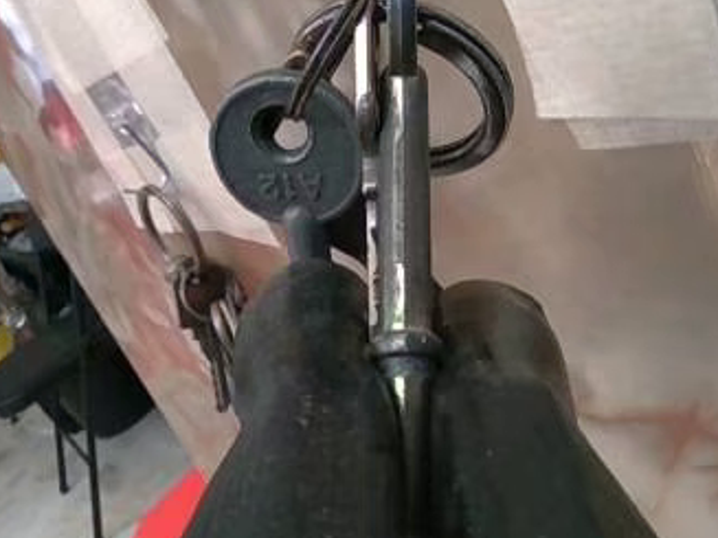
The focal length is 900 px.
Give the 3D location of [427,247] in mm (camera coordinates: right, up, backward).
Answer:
(7, 2, -90)

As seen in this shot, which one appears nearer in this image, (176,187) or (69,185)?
(176,187)

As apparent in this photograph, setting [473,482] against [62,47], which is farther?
[62,47]

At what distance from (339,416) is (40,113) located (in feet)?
1.177

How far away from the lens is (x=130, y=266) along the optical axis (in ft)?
1.380

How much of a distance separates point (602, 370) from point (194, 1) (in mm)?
142

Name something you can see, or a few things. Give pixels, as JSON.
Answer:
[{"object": "steel split ring", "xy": [466, 93]}]

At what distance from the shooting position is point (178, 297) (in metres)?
0.326

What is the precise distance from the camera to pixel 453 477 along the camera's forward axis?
0.227 ft

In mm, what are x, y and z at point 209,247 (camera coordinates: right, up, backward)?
(-56, 8, -330)

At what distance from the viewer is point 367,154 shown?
101mm

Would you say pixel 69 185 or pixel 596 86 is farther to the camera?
pixel 69 185

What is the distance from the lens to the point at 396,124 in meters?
0.096

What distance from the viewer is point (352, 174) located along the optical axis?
0.356ft

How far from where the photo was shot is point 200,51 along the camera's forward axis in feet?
0.824

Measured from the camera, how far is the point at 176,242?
0.347 m
